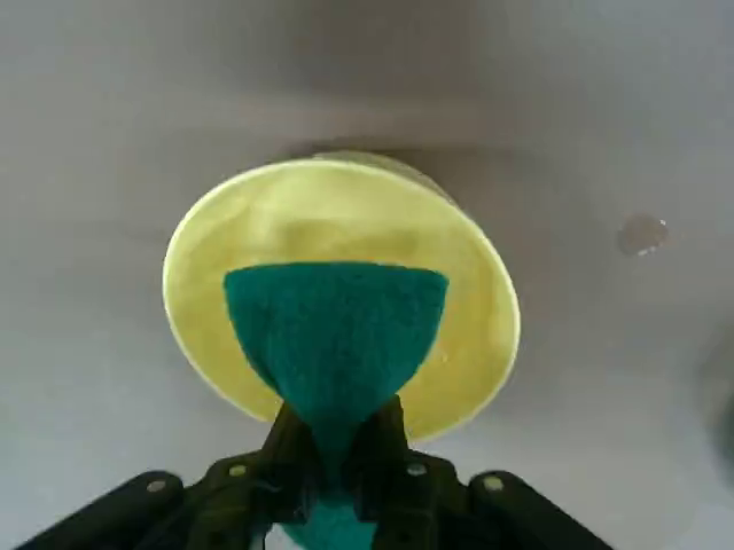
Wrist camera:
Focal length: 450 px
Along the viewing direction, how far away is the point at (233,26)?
Looks like 14.2 cm.
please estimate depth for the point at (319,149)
Estimated at 16.1 cm.
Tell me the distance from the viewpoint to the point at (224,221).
About 15.2 cm from the camera.
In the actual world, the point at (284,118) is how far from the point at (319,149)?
About 1.6 cm apart.
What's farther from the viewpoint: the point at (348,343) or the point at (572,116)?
The point at (572,116) is further.
